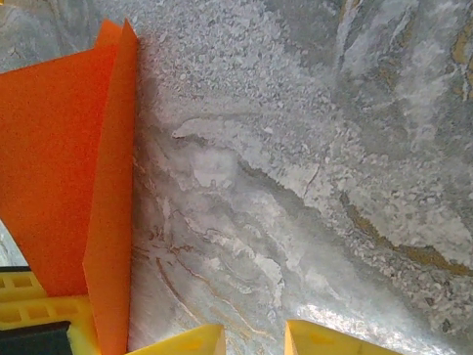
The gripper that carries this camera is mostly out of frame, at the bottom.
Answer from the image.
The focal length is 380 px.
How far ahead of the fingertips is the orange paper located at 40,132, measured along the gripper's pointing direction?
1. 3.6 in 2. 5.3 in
1.
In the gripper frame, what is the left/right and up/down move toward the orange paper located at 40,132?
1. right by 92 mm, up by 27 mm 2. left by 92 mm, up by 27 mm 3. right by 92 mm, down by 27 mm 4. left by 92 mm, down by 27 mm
2.
